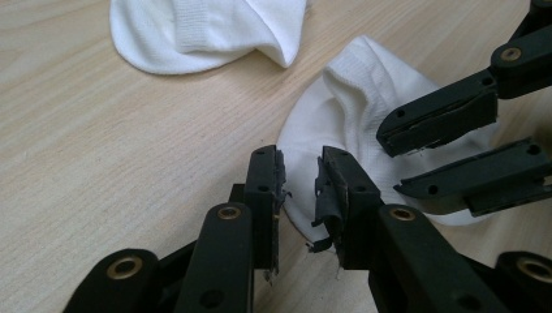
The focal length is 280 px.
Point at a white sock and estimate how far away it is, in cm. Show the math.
Location: (177, 35)
Opposite edges: (112, 37), (300, 37)
Size in the image = 300 − 112 = 188 px
Actual size ≈ 9.3 cm
Depth = focal length × actual size / size in the image = 280 × 9.3 / 188 = 13.9 cm
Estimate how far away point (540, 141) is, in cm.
15.7
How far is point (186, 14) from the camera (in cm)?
13.5
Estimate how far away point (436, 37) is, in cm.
18.5
